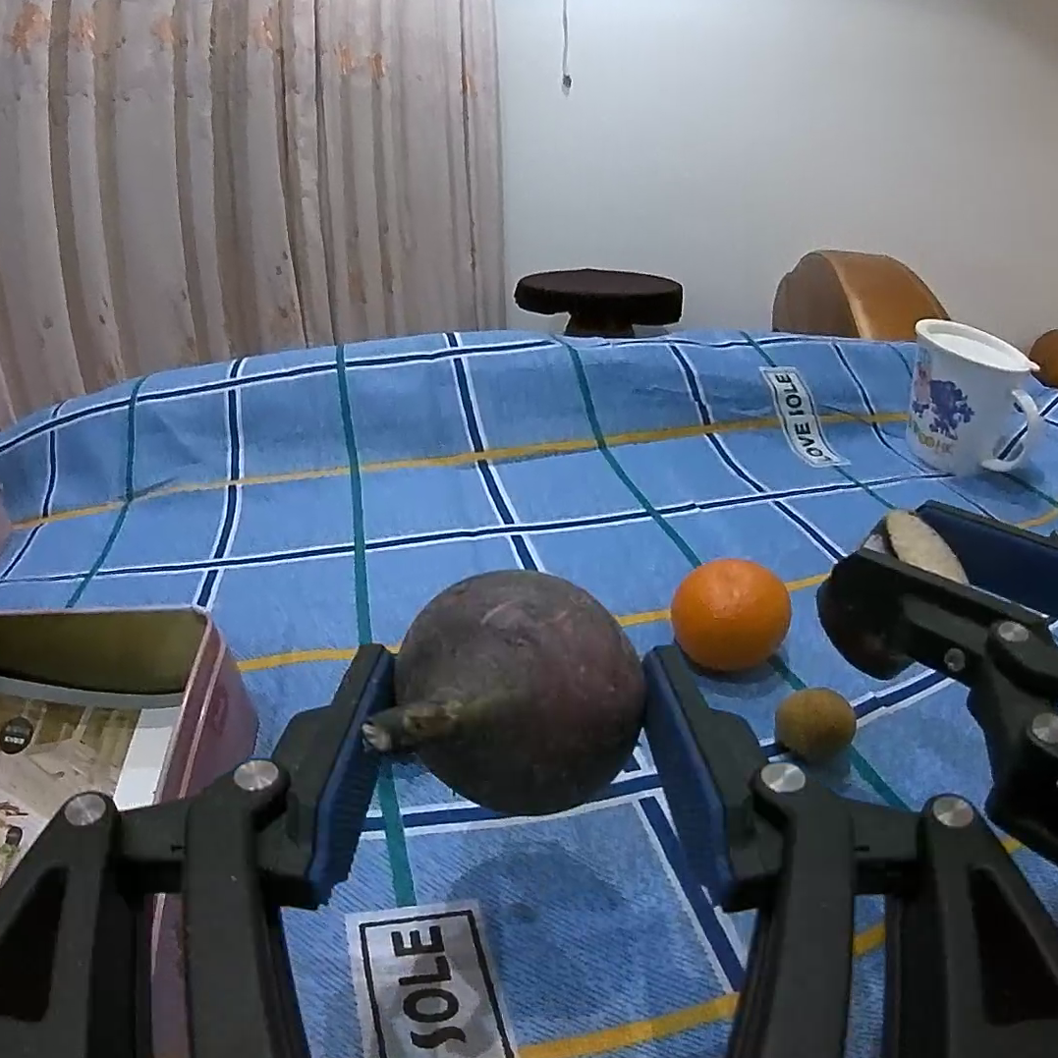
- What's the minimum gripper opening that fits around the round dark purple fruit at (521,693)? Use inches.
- Something like 1.9in.
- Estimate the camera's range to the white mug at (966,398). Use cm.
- Looks like 33.1cm.
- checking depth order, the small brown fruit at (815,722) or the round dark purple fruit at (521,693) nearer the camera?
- The round dark purple fruit is closer.
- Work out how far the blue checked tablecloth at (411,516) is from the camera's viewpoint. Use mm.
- Its depth is about 321mm.
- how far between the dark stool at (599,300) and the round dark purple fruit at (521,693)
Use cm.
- roughly 203.2cm
